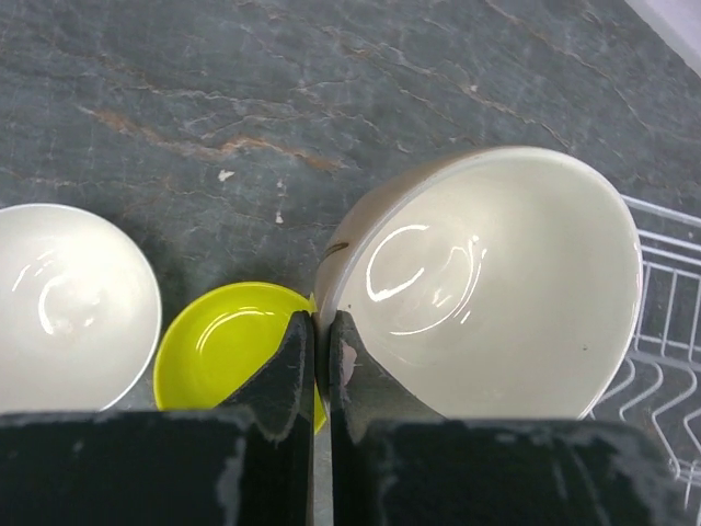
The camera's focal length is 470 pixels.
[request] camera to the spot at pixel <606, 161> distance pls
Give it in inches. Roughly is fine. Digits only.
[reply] 16
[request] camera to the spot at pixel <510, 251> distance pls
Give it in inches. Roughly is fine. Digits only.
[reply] 7
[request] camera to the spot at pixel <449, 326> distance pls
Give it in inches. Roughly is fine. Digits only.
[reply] 8
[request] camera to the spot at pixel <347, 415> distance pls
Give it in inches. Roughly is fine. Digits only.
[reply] 3
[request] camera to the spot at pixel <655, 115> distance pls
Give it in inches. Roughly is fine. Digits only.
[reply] 17
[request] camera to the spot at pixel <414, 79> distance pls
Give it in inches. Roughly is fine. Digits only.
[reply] 14
